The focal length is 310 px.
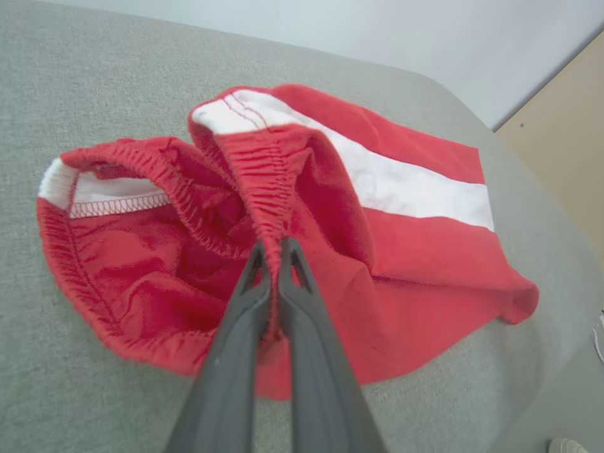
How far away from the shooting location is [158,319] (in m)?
0.126

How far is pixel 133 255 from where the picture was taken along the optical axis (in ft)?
0.435

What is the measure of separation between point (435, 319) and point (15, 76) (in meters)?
0.330

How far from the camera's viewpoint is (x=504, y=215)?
0.403 meters

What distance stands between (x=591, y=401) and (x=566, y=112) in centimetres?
89.9

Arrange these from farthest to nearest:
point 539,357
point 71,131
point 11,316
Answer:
point 539,357, point 71,131, point 11,316

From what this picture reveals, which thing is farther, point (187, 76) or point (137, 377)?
point (187, 76)

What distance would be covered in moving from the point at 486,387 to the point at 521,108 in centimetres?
129.4

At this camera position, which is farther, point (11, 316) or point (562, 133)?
point (562, 133)

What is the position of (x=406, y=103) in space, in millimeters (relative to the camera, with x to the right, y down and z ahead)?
(153, -181, 473)

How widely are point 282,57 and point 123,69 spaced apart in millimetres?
203

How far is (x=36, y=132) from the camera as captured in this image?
15.7cm

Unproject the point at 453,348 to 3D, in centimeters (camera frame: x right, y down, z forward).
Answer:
(11.4, 9.2, 23.5)

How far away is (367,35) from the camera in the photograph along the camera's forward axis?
64.2 centimetres

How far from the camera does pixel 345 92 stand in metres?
0.393

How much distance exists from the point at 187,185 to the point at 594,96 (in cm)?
138.4

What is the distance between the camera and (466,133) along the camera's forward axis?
526 mm

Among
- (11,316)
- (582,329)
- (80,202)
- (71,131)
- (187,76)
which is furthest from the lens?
(582,329)

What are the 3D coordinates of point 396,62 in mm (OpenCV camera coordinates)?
(215, -374, 732)

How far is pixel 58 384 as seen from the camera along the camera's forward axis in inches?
4.22

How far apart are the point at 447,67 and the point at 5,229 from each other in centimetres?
96.8

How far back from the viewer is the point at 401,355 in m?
0.203

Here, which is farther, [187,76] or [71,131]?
[187,76]
